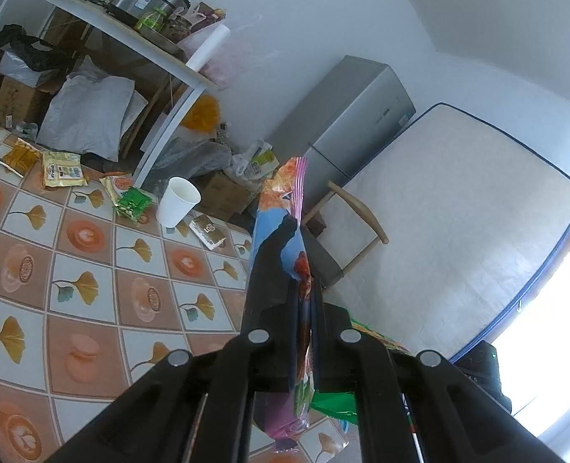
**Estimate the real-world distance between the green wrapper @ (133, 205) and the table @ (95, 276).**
around 16.0 cm

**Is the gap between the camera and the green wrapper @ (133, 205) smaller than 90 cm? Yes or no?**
yes

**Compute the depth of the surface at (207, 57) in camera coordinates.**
around 64.8 cm

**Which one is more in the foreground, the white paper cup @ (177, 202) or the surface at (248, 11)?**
the white paper cup @ (177, 202)

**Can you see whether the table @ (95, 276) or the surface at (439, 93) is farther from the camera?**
the surface at (439, 93)

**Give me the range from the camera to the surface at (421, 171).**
around 156.2 cm

